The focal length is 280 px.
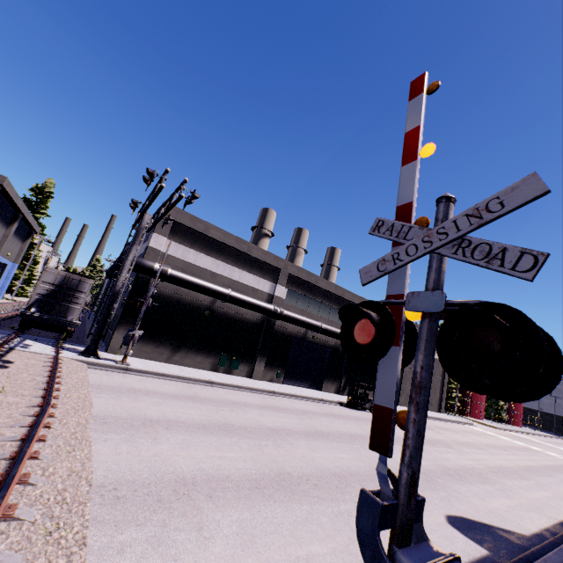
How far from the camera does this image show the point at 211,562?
4223 mm

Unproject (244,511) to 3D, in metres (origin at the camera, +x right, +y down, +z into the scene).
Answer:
(-0.74, 4.65, 5.70)

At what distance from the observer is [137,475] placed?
5957 millimetres

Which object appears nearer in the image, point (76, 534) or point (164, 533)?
point (76, 534)

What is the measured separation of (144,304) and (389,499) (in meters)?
16.5

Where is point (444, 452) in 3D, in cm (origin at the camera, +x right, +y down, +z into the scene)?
(947, 993, 1634)

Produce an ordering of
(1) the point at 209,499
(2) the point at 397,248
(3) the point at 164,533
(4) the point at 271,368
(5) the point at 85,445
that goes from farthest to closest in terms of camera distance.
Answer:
(4) the point at 271,368, (5) the point at 85,445, (1) the point at 209,499, (3) the point at 164,533, (2) the point at 397,248

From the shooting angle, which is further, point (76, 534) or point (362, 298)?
point (362, 298)

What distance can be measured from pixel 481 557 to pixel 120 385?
1314 centimetres

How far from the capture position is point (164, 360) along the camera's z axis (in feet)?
65.8

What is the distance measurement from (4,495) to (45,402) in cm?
499

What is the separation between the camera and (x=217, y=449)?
8.39m

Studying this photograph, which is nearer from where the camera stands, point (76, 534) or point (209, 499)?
point (76, 534)

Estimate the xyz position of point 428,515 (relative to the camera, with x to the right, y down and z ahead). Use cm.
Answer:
(405, 642, 774)

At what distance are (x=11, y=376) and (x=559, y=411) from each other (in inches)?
4611

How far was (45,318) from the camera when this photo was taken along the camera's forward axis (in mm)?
15898

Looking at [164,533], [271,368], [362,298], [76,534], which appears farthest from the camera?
[362,298]

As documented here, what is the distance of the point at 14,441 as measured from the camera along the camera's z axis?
5.77 m

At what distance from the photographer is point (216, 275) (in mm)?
22578

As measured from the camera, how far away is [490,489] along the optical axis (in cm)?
1156

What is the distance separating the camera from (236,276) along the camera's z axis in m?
23.6

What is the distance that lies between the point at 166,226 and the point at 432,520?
2055cm

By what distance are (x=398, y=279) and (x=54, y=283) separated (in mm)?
19656
